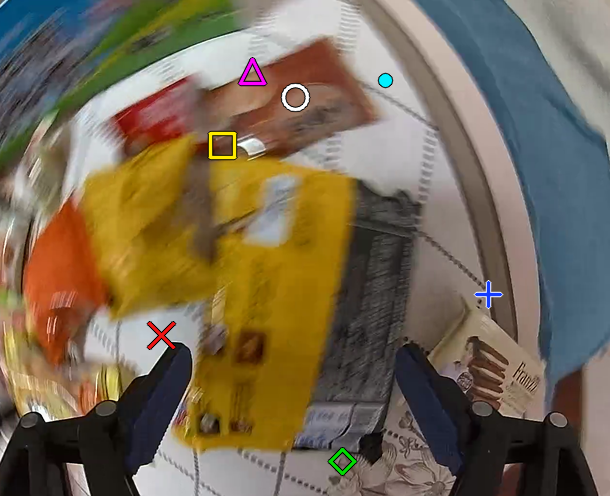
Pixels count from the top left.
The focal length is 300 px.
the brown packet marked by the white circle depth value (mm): 166
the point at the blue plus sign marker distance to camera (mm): 157
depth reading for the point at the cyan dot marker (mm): 166
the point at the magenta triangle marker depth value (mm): 170
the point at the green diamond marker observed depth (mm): 142
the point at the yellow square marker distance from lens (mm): 163
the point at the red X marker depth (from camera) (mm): 156
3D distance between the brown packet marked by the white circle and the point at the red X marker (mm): 163
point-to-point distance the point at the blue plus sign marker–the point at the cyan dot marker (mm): 148
